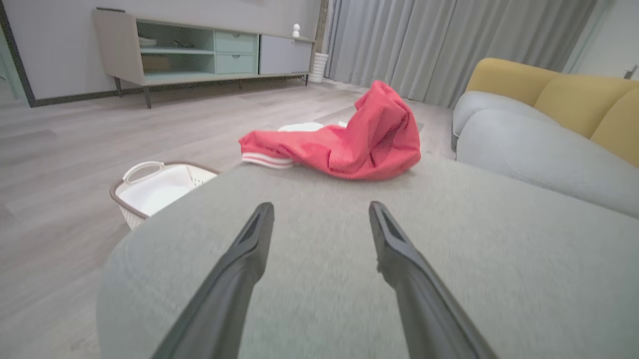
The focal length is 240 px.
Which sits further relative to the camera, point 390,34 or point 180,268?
point 390,34

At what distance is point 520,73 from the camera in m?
2.185

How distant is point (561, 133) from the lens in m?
0.989

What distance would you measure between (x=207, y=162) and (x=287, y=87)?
1.955 meters

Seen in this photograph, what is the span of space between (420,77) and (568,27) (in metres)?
1.610

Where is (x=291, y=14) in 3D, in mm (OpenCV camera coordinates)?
(-309, -1967, 2669)

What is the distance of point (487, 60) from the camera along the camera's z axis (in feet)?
7.699

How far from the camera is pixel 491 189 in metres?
0.355

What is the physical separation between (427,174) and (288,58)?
2495 mm

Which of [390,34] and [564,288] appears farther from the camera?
[390,34]

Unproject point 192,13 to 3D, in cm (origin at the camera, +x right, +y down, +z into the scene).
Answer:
(-94.3, -132.8, 177.3)

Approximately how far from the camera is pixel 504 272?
218 mm

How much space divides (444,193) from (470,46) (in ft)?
11.835

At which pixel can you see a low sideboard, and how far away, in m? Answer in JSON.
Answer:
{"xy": [199, 50], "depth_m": 1.679}

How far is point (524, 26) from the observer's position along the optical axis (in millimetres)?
2639

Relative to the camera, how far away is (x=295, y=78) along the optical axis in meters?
3.140

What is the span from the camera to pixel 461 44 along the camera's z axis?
9.758ft

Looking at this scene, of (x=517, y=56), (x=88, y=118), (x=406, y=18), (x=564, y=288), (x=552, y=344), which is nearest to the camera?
(x=552, y=344)
